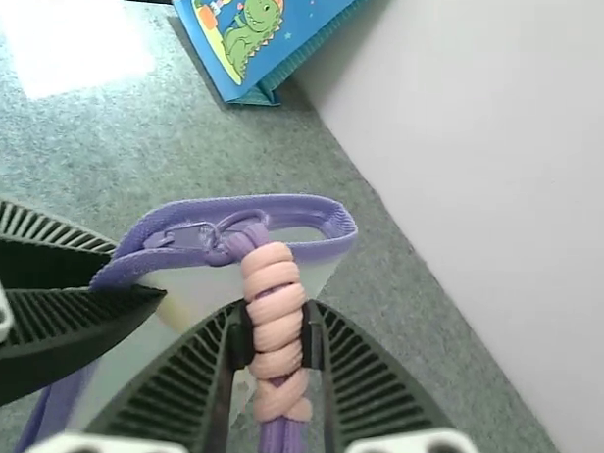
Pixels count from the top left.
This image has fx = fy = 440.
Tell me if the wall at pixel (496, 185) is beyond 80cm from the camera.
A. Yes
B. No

B. No

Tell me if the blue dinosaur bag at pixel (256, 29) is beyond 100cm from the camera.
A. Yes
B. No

B. No

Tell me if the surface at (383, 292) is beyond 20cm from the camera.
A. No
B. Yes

B. Yes

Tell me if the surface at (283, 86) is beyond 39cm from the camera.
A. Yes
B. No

A. Yes

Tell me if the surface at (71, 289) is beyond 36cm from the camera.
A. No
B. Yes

A. No

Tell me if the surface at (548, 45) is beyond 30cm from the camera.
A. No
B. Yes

B. Yes

